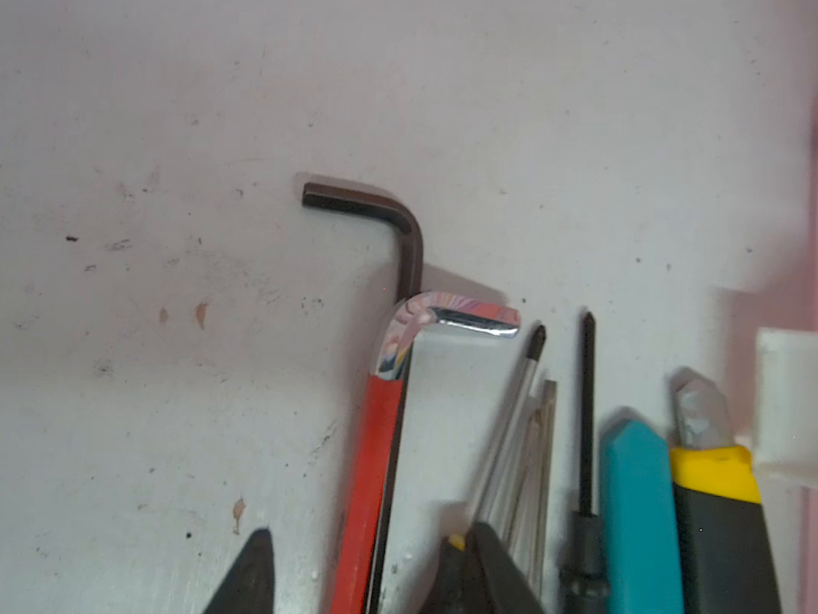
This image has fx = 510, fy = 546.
The horizontal offset in the image from the tool tip to the bare black hex key near x=409, y=238 is 18 millimetres to the right.
To face the bare black hex key near x=409, y=238 head-on, the arm should shift in its camera frame up.
The gripper's remaining advance to be level with the red-sleeved metal hex key near x=377, y=437 is 64 millimetres.
Measured along the approach axis, the fingertips are short of the bare black hex key near x=409, y=238 by 109 millimetres.
Laterally, the red-sleeved metal hex key near x=377, y=437 lies away from the gripper tips by 5 millimetres to the right.
